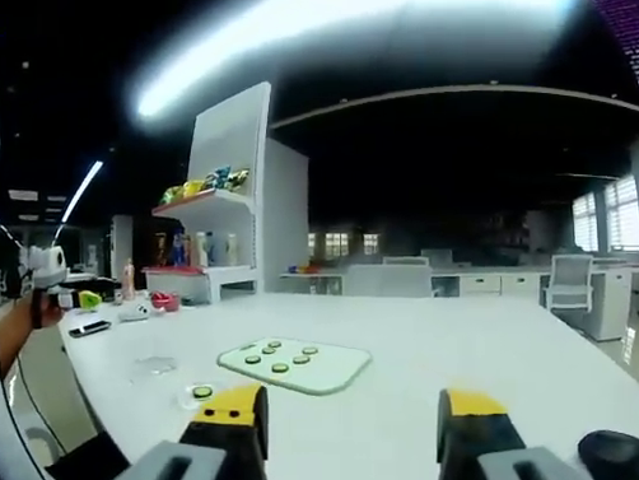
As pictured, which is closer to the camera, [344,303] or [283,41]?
[344,303]

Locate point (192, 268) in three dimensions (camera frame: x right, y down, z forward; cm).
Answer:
(-61.9, 12.3, 119.9)

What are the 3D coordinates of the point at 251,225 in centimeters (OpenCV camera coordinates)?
(-37.6, -8.0, 145.0)

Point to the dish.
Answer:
[200, 394]

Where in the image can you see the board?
[294, 366]

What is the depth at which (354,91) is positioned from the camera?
9.307ft

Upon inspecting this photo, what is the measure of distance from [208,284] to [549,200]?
15.022 ft

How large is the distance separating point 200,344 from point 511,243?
4134 mm

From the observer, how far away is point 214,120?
1.71 m

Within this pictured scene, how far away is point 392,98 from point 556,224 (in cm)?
315.8

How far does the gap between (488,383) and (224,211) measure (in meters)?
1.46

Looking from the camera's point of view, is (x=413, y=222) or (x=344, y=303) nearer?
(x=344, y=303)

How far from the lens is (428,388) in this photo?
0.33 m

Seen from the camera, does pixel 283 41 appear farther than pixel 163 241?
Yes

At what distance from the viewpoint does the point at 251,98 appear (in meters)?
1.55

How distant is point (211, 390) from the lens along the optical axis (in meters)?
0.35

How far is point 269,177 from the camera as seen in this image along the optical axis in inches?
138.74

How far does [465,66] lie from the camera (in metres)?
2.09

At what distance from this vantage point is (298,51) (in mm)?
2244
